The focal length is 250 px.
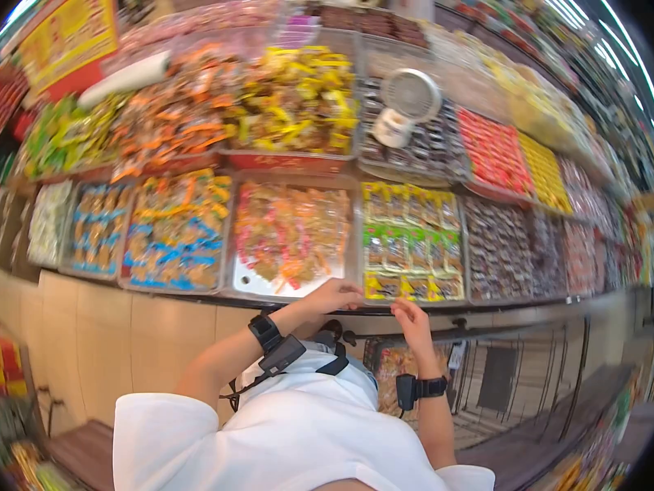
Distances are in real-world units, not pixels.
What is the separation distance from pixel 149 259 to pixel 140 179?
0.224 m

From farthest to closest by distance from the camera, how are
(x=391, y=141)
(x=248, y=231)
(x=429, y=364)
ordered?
(x=248, y=231) → (x=391, y=141) → (x=429, y=364)

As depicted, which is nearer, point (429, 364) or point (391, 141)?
point (429, 364)

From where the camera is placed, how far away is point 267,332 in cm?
35.0

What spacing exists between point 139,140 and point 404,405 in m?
0.807

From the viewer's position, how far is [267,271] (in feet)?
1.926

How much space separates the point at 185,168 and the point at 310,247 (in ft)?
1.212

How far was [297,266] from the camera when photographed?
1.972 feet

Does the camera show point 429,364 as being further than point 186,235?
No

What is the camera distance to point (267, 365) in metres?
0.327

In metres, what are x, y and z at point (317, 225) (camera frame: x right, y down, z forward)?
(-0.022, -0.048, 0.594)

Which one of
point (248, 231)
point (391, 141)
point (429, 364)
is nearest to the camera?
point (429, 364)

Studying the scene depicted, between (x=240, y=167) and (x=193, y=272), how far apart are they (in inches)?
10.52

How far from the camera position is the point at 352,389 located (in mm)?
356

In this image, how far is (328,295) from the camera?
0.399m

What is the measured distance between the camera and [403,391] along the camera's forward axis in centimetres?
38.6

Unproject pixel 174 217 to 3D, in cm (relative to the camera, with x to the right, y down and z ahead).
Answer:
(-37.7, -7.1, 53.9)

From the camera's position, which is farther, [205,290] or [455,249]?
[455,249]

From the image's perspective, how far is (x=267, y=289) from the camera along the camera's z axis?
588mm

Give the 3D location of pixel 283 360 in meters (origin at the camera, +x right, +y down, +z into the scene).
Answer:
(-0.062, 0.167, 0.333)

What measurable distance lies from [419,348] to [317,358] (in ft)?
0.610

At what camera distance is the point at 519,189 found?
22.97 inches

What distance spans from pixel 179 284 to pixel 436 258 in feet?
2.040
